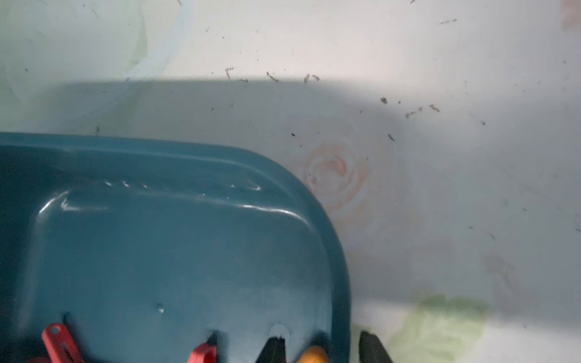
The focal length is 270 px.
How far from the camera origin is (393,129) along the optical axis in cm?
15.0

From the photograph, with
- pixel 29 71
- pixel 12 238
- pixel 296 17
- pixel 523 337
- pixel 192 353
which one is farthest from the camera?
pixel 29 71

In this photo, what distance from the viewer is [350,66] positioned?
162 mm

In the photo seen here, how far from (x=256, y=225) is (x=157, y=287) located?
7.6 cm

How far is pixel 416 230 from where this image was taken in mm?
139

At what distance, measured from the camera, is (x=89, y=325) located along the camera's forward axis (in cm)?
19.3

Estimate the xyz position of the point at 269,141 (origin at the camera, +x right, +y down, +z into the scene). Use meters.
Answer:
(-0.012, -0.022, 0.172)

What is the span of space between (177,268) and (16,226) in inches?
4.69

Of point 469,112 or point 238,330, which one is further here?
point 238,330

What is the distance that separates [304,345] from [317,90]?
136mm

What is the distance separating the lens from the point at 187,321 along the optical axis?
0.559 ft

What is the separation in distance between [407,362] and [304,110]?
0.139 meters

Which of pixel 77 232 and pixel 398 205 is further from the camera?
pixel 77 232

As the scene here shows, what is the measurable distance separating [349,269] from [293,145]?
0.074 m

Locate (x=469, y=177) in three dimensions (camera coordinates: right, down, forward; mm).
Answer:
(93, -2, 134)

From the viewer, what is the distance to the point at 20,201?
201 mm

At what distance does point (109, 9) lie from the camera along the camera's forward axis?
0.760ft

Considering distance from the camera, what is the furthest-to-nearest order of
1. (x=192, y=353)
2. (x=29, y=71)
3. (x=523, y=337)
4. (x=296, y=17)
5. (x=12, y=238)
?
(x=29, y=71), (x=12, y=238), (x=296, y=17), (x=192, y=353), (x=523, y=337)

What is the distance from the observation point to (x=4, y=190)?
19.0cm

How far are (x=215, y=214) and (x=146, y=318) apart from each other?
7.6 centimetres

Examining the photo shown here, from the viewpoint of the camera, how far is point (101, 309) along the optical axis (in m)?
0.191

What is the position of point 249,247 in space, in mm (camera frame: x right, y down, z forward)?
(-23, 36, 164)

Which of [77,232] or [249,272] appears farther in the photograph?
[77,232]
